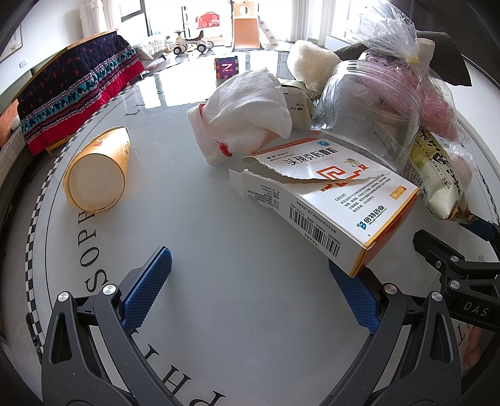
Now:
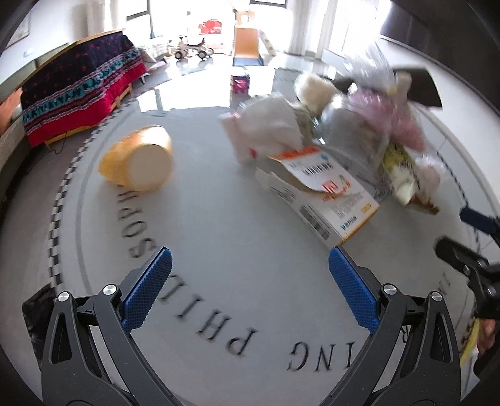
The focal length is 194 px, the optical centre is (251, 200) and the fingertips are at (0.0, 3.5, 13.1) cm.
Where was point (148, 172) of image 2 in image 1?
[98, 187]
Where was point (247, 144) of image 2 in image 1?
[216, 136]
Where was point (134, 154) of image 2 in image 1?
[77, 167]
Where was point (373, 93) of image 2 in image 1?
[389, 62]
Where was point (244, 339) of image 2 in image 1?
[208, 402]
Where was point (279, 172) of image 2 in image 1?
[255, 168]
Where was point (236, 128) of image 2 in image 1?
[201, 115]
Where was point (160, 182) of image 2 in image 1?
[115, 197]
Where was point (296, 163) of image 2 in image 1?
[280, 154]
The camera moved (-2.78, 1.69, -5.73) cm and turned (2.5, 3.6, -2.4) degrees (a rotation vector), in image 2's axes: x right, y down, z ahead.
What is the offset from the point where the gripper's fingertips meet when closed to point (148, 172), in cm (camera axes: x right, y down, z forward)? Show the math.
In image 1: (98, 187)
Lens distortion: too large to triangulate
Depth ≈ 17.2 cm
Right of the camera ≈ -10.3 cm
Down from the camera ≈ -2.8 cm
From the fingertips = (right, down, depth) - fingertips = (-10.3, -2.8, 17.2) - (0.0, 3.5, 13.1) = (-10.3, -6.3, 4.1) cm
If I closed now, would that point be between the fingertips? no
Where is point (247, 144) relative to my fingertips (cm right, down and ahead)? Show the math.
In image 1: (216, 136)
Lens distortion: small
Corrected for the turn = (216, 136) rotated by (-2.5, -3.6, 2.4) degrees = (206, 143)
Shift in x = 206 - 247 = -41 px
Pixels from centre = 206 - 251 = -45 px
Depth = (focal length · move right - pixels from centre · move ahead) / shift = (194 · (-2.78) - (-45) · (-5.73)) / (-41) = (-539.32 - 257.85) / (-41) = -797.17 / (-41) = 19.4 cm
Right of the camera ≈ -0.4 cm
Down from the camera ≈ -5.8 cm
From the fingertips = (right, down, depth) - fingertips = (-0.4, -5.8, 19.4) - (0.0, 3.5, 13.1) = (-0.4, -9.3, 6.3) cm
If I closed now, would that point be between the fingertips? no
